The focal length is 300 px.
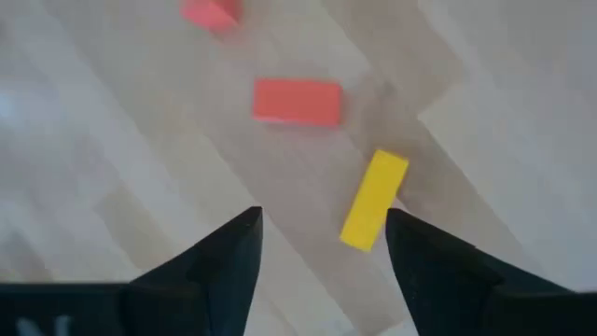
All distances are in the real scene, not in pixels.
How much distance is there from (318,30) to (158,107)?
0.15m

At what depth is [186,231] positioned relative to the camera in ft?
0.91

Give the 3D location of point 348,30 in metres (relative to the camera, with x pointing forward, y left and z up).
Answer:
(0.225, -0.038, 0.102)

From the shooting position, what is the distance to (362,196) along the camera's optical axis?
0.23 meters

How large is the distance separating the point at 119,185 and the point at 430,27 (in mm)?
297

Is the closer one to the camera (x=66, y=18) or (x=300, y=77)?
(x=300, y=77)

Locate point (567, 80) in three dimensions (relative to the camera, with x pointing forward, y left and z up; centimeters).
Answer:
(19.9, -17.9, 5.7)

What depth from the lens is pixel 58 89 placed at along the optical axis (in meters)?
0.29

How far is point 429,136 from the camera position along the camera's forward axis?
22.2 centimetres

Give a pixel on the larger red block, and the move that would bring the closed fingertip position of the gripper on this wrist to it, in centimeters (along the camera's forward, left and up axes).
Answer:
[297, 101], offset (10.3, 1.0, 6.5)

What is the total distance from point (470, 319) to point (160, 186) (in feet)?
0.89

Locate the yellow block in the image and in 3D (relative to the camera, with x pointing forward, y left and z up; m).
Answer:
(373, 201), at (0.225, -0.057, -0.025)

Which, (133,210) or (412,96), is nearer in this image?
(412,96)

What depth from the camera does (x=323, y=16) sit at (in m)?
0.23

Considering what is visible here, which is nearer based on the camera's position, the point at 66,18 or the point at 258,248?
the point at 258,248

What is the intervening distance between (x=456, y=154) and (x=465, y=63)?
0.06m

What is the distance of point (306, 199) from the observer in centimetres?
24.9

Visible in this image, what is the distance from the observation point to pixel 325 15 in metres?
0.23

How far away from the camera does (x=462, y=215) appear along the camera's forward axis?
0.22m
